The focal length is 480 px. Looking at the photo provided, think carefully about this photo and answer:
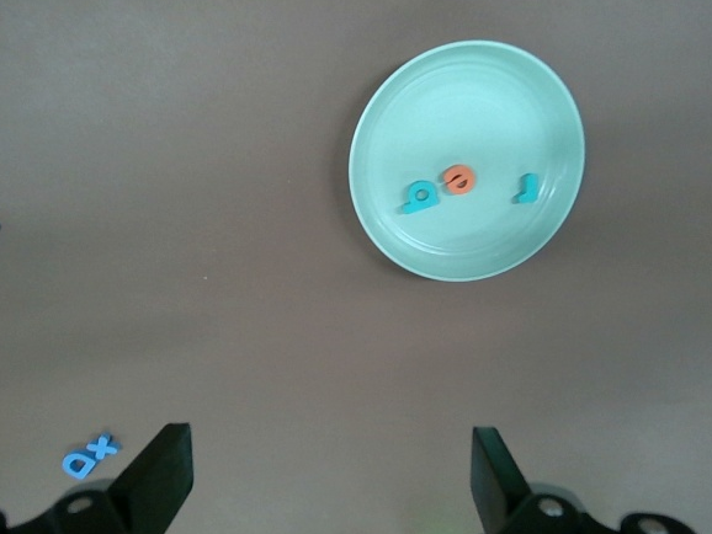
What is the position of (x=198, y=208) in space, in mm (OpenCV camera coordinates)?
(-137, -51, 418)

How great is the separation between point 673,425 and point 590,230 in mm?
270

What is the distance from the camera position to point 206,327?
1.508 feet

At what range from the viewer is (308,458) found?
20.56 inches

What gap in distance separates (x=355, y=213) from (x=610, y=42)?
255mm

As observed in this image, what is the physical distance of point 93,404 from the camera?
0.48m

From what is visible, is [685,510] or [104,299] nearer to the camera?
[104,299]

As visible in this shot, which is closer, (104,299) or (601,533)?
(601,533)

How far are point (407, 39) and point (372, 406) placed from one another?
35.2 cm

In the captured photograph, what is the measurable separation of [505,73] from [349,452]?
408 mm

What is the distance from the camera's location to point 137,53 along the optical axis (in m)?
0.37

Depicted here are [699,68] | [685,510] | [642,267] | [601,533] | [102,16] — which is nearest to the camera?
[601,533]

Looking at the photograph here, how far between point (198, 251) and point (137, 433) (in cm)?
21.7

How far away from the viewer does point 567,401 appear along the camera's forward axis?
510mm

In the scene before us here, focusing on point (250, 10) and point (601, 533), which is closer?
point (601, 533)

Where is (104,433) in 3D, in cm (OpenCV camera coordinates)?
(-26.1, 17.3, 49.7)

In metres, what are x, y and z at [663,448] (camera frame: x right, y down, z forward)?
(0.357, 0.211, 0.541)

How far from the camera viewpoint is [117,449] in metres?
0.50

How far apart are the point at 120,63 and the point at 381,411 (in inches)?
15.74

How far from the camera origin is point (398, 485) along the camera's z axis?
0.54 metres

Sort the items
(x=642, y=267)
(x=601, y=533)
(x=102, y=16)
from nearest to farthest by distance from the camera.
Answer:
1. (x=601, y=533)
2. (x=102, y=16)
3. (x=642, y=267)

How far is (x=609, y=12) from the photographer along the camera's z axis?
0.38 m

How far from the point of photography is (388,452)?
52.5 centimetres
